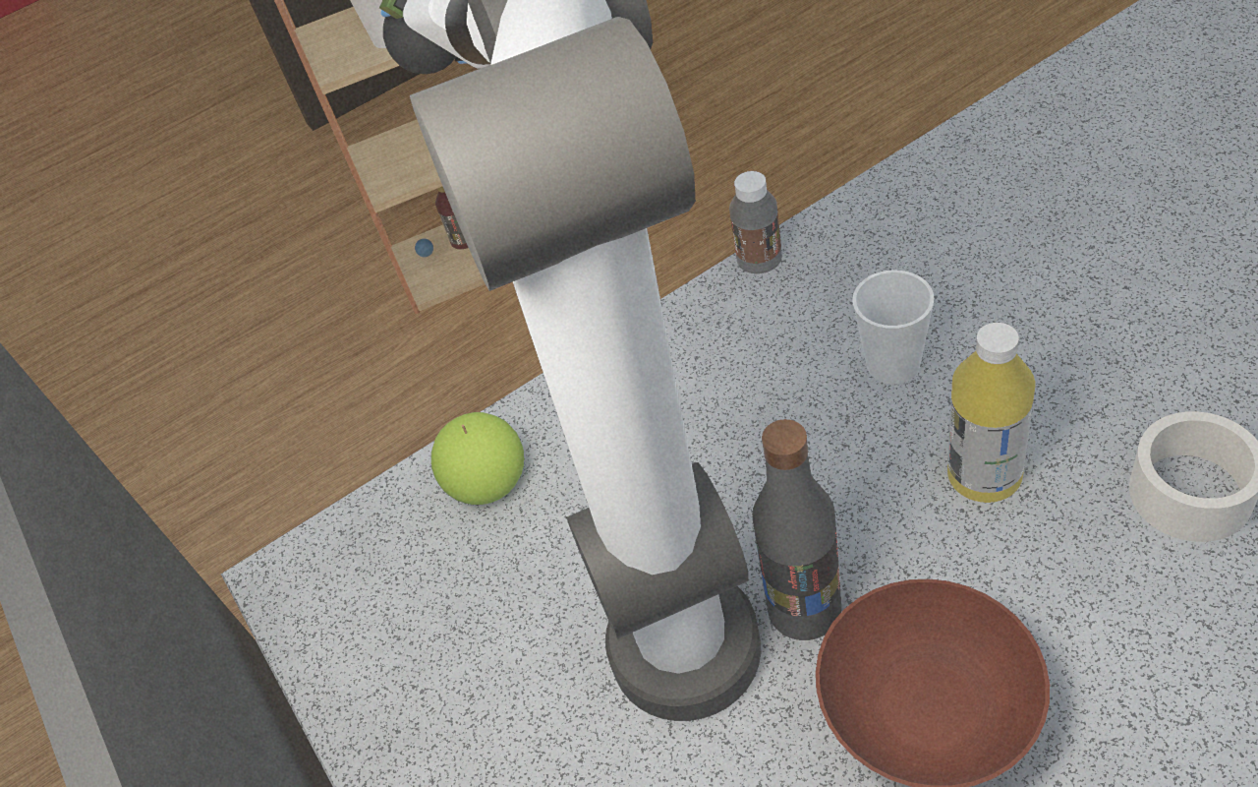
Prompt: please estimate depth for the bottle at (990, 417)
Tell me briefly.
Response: Its depth is about 0.93m.

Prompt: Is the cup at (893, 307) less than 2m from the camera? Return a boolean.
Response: true

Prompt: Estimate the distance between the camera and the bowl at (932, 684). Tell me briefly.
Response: Roughly 0.92m.

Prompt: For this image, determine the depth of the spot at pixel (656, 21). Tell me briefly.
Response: Roughly 3.02m.

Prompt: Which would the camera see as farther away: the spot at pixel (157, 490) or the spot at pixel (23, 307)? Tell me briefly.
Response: That's the spot at pixel (23, 307).

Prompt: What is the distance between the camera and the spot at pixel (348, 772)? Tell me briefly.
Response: Depth: 0.96m.

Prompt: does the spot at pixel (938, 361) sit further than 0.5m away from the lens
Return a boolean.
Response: true

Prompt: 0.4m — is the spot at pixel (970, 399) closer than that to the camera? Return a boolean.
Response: false

